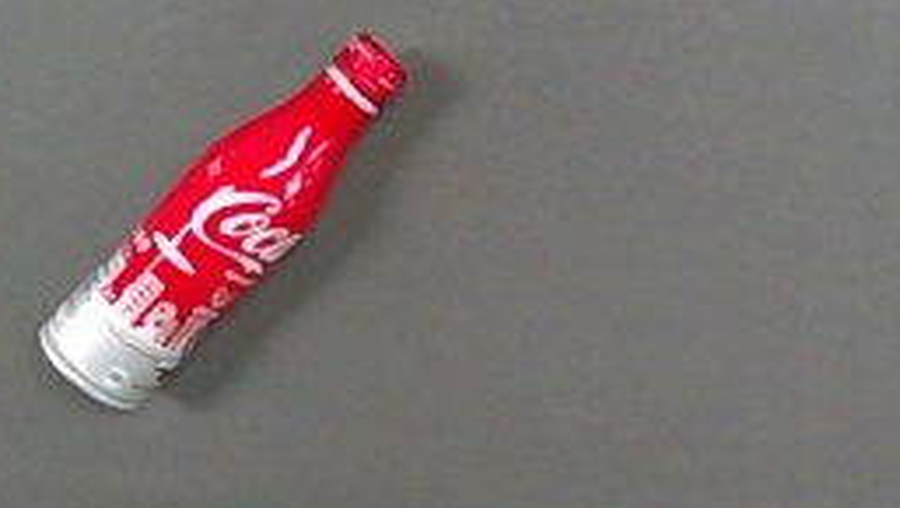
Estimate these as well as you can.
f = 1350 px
Actual length of the bottle, please.
193 mm

How wide should I open the fingers to get around the bottle?
51 mm

Can you tell how far the bottle is from the camera?
537 mm

